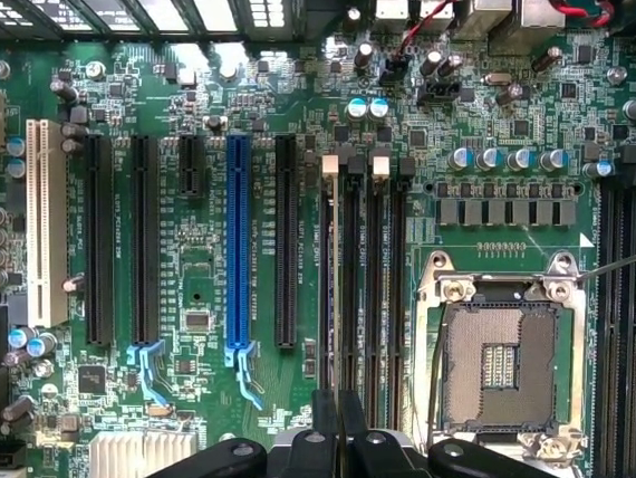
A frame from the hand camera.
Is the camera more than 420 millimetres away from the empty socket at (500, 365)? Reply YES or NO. NO
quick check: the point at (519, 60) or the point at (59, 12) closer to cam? Pretty sure it's the point at (59, 12).
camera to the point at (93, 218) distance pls I'd estimate 184 millimetres.
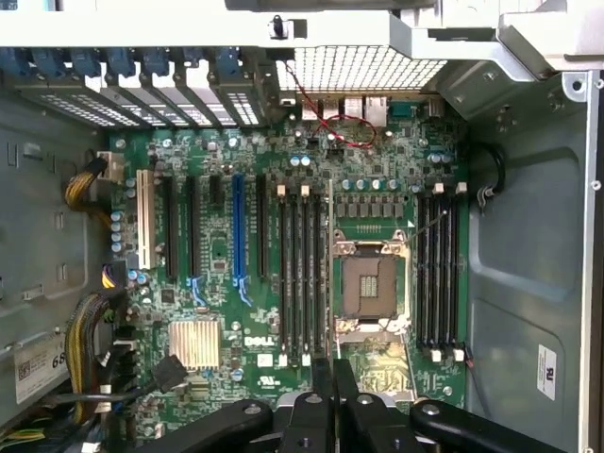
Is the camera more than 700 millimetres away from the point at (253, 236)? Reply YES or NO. NO
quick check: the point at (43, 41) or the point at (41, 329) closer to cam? Pretty sure it's the point at (43, 41).
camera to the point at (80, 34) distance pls I'd estimate 178 millimetres.
